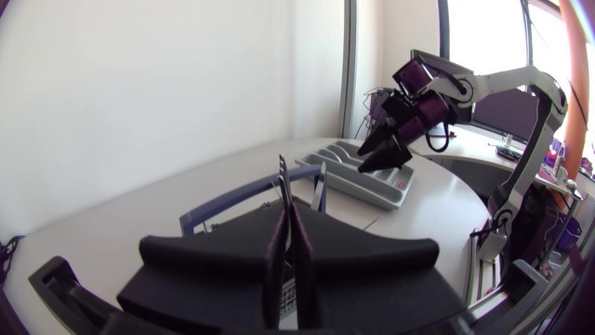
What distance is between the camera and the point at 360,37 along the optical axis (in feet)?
4.889

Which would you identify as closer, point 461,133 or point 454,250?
point 454,250

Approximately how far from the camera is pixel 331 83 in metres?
1.306

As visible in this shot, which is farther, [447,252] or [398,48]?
[398,48]

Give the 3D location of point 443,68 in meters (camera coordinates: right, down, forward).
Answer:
(1.042, -0.561, 1.051)

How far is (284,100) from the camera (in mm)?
1028

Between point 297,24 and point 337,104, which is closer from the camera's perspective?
point 297,24

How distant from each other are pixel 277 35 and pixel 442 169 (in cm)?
96.0

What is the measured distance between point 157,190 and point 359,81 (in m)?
1.622

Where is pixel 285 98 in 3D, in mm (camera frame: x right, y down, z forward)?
(-14, -268, 1026)

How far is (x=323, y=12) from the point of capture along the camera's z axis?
105.3 cm

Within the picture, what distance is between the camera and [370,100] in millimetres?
1514

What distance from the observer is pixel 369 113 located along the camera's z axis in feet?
4.975

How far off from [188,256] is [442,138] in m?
1.577

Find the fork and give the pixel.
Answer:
(283, 179)

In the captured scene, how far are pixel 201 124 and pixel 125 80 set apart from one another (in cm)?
32.9

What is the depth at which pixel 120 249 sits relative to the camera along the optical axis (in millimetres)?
331

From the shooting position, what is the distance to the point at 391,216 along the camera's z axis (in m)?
0.492
